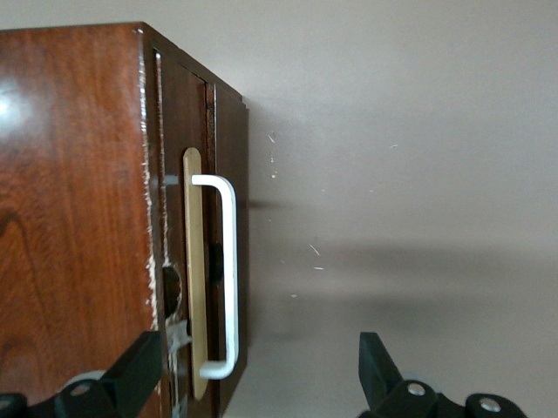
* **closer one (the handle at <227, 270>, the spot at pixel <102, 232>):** spot at pixel <102, 232>
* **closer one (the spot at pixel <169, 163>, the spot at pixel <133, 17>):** spot at pixel <169, 163>
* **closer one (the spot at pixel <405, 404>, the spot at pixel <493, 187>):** spot at pixel <405, 404>
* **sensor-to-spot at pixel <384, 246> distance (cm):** 39.4
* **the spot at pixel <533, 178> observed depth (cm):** 36.0
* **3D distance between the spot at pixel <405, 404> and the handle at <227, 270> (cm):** 17.7
